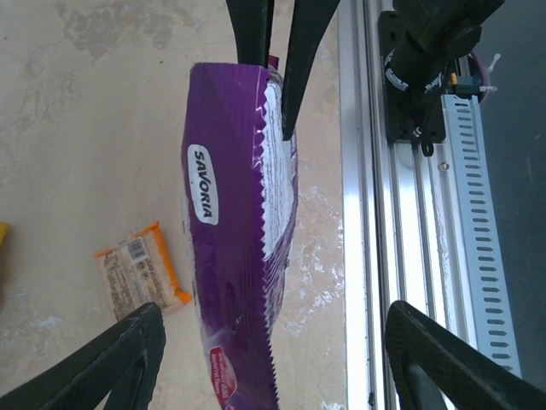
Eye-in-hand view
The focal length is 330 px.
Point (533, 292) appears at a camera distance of 35.8 centimeters.
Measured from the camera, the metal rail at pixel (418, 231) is 37.5 centimeters away.
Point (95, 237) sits 36.3 centimeters from the camera.
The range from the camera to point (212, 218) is 9.1 centimeters.
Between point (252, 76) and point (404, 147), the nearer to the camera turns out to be point (252, 76).
